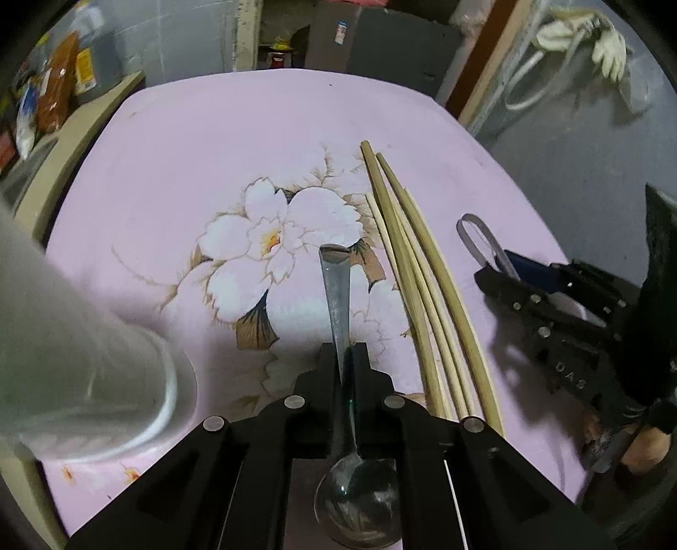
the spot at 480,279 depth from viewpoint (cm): 16.0
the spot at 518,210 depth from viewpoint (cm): 21.4
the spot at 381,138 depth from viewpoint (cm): 21.2
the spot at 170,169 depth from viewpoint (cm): 15.4
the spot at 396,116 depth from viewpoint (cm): 24.2
